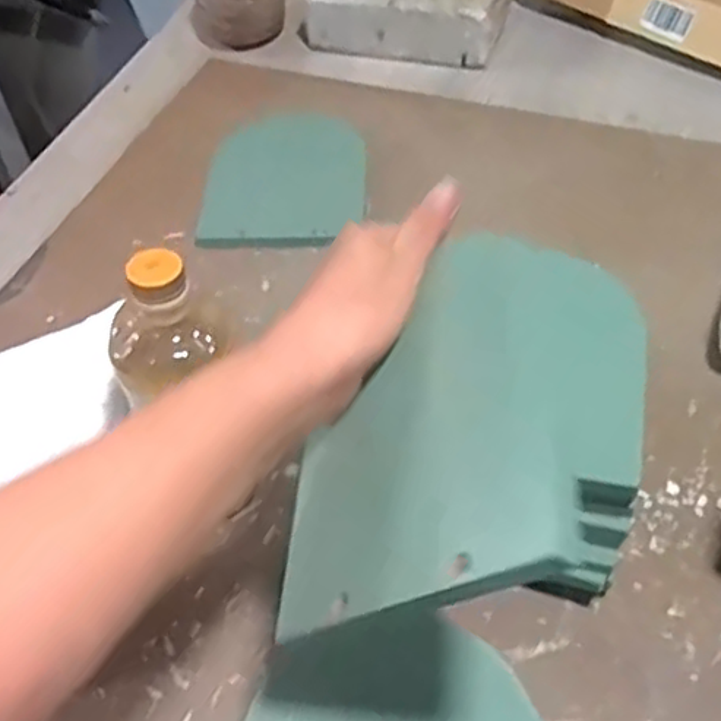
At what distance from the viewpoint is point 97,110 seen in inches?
37.38

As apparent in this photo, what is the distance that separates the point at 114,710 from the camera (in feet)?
1.668

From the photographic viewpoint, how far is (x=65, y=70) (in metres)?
1.952

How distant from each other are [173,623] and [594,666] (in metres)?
0.262

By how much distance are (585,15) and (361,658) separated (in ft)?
2.577

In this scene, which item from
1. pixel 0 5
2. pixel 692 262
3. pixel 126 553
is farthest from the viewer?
pixel 0 5

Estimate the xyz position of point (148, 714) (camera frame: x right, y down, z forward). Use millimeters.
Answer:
(-127, 211, 504)

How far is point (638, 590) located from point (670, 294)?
278 millimetres

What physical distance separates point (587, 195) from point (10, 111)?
5.272ft

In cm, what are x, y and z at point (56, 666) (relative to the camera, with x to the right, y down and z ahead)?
(-10.2, 10.3, 28.5)

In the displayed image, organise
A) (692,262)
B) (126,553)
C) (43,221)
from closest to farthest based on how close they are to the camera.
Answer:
(126,553), (692,262), (43,221)

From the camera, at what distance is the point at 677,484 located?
584 mm

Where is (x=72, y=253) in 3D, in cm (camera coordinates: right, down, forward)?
(-26.9, -10.0, 80.2)

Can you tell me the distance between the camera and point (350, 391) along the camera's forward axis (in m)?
0.386

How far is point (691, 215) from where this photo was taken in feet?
2.510

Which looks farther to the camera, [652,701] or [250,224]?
[250,224]

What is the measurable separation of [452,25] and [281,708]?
28.38 inches

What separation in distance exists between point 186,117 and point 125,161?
0.084 metres

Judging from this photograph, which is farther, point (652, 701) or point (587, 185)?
point (587, 185)

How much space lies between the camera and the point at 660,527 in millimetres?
563

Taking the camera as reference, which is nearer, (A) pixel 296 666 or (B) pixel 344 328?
(B) pixel 344 328

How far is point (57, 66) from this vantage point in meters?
1.944

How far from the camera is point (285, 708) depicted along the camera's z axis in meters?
0.423
